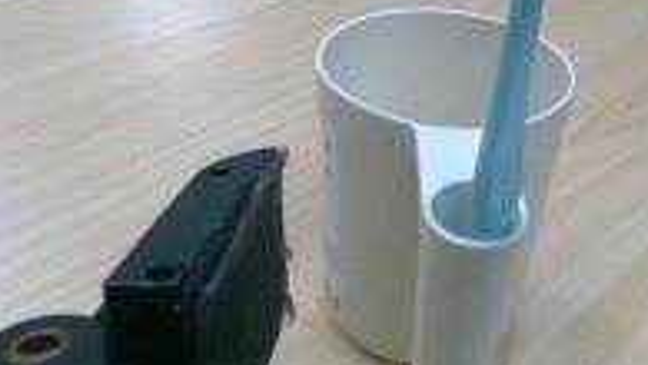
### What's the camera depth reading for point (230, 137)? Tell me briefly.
In camera coordinates, point (230, 137) has a depth of 13.8in.

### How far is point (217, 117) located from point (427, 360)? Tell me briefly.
Point (217, 117) and point (427, 360) sit about 8.5in from each other.

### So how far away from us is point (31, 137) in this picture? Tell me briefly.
In this image, the depth of point (31, 137) is roughly 13.8in.

